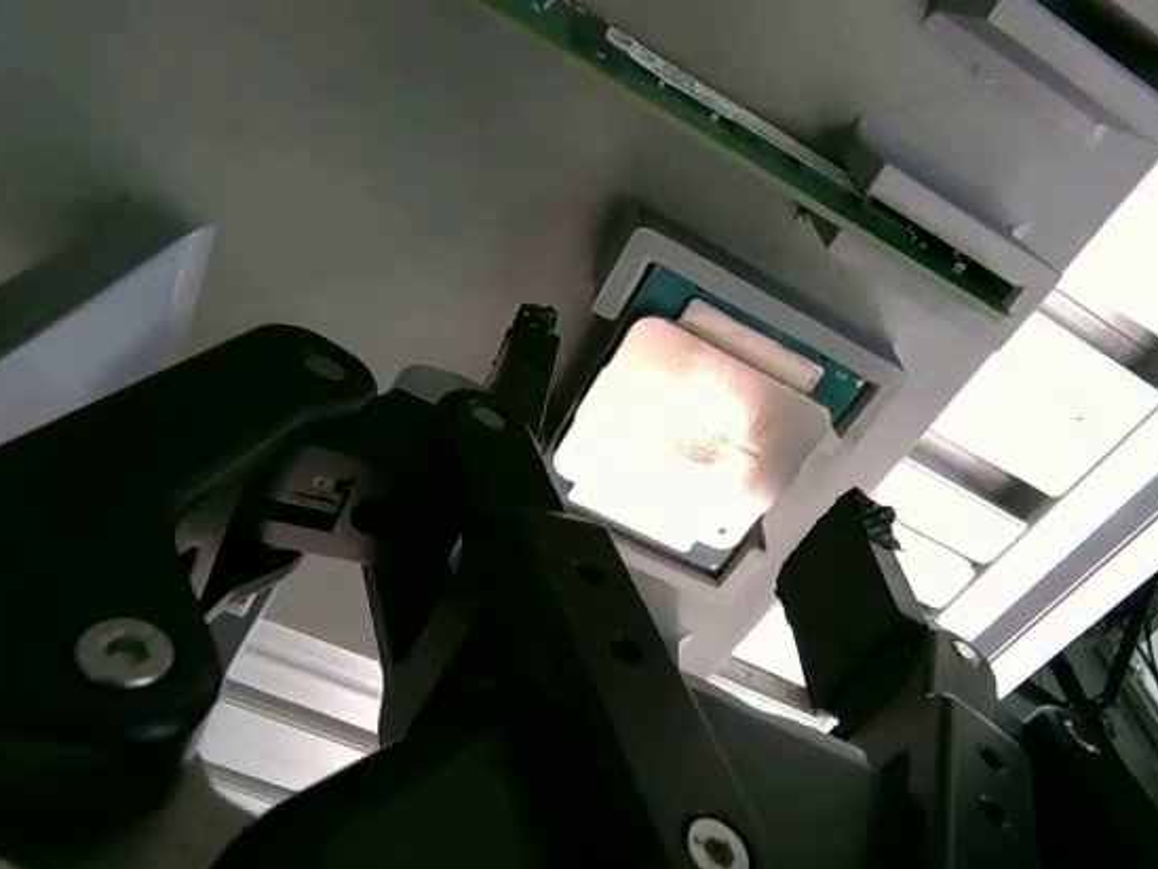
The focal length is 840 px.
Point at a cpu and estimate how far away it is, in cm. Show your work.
Position in the image: (684, 443)
Edge pixels: (588, 389), (775, 501)
Apparent size = √((775 - 588)² + (501 - 389)²) = 218 px
Real size ≈ 4.3 cm
Depth = focal length · real size / apparent size = 840 · 4.3 / 218 = 16.6 cm
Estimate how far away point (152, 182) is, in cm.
14.8
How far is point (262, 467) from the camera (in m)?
0.089
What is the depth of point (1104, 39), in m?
0.115
